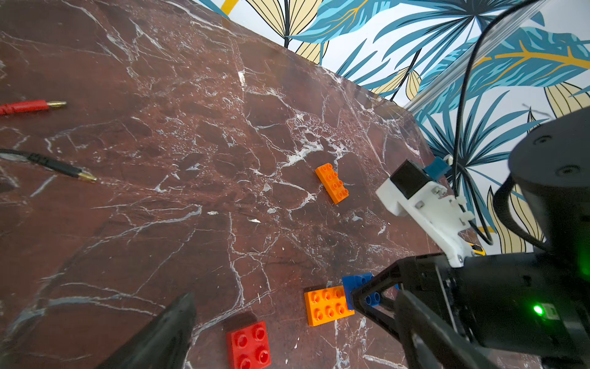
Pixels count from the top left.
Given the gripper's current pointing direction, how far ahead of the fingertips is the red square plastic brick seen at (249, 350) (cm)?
About 3.5 centimeters along the axis.

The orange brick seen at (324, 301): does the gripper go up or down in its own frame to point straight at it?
In the end effector's frame, pointing straight at the orange brick seen at (324, 301) requires the gripper to move down.

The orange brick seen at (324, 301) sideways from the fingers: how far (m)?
Roughly 0.036 meters to the right.

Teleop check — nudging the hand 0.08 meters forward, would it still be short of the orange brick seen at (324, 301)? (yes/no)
Yes

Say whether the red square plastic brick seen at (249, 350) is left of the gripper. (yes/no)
Yes

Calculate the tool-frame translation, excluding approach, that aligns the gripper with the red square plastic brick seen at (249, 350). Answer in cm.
Move the gripper 3.8 centimeters to the left and 11.0 centimeters down.

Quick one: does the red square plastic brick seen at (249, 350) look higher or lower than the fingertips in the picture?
The red square plastic brick seen at (249, 350) is lower in the picture.

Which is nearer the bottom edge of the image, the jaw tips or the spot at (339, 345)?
The spot at (339, 345) is nearer the bottom of the image than the jaw tips.

